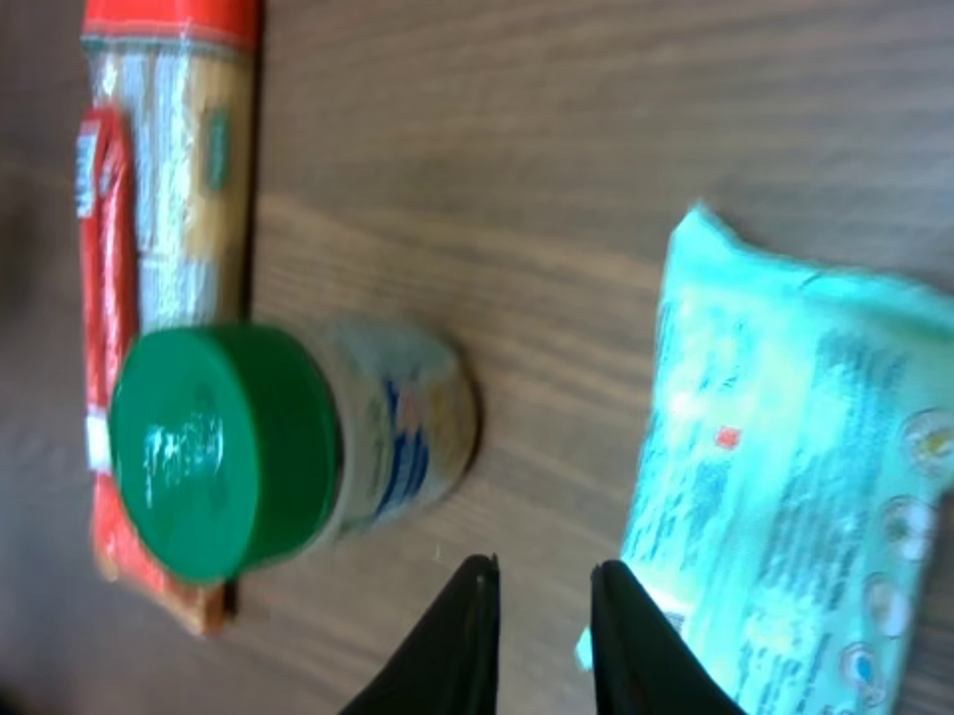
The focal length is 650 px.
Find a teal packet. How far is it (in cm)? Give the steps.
Position in the image: (831, 376)
Endpoints: (648, 433), (933, 533)
Size in pixels = √((933 − 648)² + (533 − 433)²) = 302 px
Actual size ≈ 6.4 cm
Distance from the camera = focal length × actual size ÷ size in pixels = 650 × 6.4 ÷ 302 = 13.8 cm
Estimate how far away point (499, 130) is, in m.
0.20
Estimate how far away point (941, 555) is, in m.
0.15
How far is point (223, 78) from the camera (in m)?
0.25
